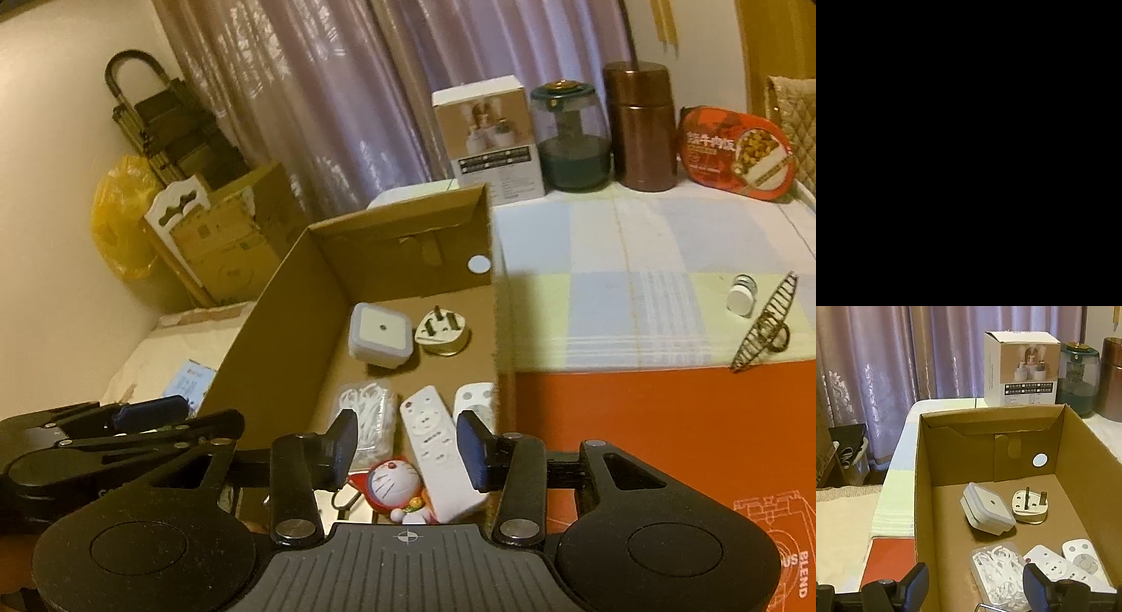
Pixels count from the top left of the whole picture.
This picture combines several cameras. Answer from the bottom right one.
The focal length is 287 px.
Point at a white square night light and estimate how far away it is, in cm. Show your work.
Location: (988, 508)
Endpoints: (961, 498), (1014, 525)
Apparent span = √((1014 - 961)² + (525 - 498)²) = 59 px
True span ≈ 7.6 cm
Distance = focal length · true span / apparent span = 287 · 7.6 / 59 = 37.0 cm
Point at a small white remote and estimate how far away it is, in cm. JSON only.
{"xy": [1080, 558], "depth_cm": 32.4}
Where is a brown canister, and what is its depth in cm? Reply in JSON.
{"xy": [1120, 378], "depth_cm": 55.7}
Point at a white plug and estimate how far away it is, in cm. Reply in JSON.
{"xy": [1029, 506], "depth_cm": 38.7}
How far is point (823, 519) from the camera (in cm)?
78.3
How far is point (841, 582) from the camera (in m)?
0.619
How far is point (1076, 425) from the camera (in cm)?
36.6
